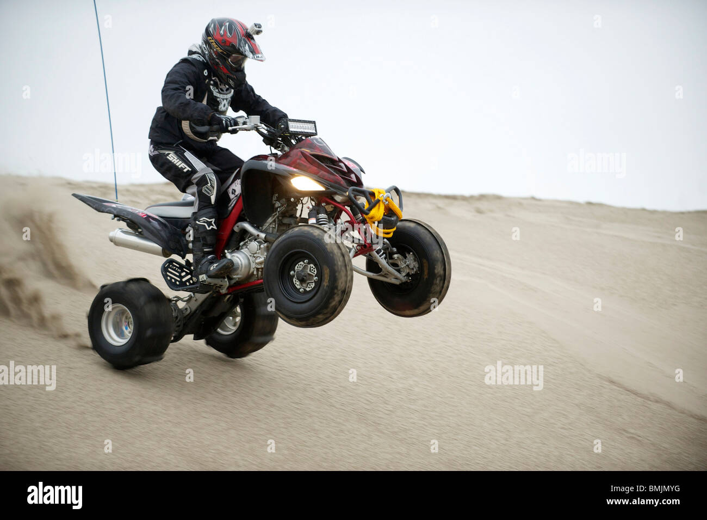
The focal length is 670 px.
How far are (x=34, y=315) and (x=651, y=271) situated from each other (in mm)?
10815

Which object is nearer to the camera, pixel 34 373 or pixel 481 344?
pixel 34 373

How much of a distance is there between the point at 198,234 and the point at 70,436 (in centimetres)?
179

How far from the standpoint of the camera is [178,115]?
17.0 feet

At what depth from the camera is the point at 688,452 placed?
6.30 metres

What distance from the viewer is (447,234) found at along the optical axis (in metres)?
13.8

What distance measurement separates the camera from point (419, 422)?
19.8 feet

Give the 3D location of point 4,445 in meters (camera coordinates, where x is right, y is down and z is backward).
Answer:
(-2.40, 1.27, -4.58)

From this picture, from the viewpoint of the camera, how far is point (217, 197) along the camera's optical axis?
18.2 feet

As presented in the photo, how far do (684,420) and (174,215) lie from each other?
18.5 ft

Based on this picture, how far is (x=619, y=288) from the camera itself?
1181 cm

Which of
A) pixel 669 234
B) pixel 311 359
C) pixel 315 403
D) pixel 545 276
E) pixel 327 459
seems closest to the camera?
pixel 327 459

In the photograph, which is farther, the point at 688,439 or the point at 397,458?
the point at 688,439

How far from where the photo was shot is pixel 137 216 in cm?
579

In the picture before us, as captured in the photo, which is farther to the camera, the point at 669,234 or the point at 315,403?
the point at 669,234

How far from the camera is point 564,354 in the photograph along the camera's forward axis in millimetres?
8281

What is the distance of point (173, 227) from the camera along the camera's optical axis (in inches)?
230

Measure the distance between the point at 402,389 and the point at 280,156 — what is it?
286 centimetres

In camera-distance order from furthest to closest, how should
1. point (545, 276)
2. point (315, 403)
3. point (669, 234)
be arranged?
point (669, 234)
point (545, 276)
point (315, 403)

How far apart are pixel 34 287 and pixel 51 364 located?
6.39ft

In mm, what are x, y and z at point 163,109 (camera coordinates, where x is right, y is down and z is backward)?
(-1612, -1277, -5684)

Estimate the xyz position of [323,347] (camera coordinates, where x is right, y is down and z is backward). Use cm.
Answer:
(-34, 100, -761)

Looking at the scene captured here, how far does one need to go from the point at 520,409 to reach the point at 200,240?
11.6 feet
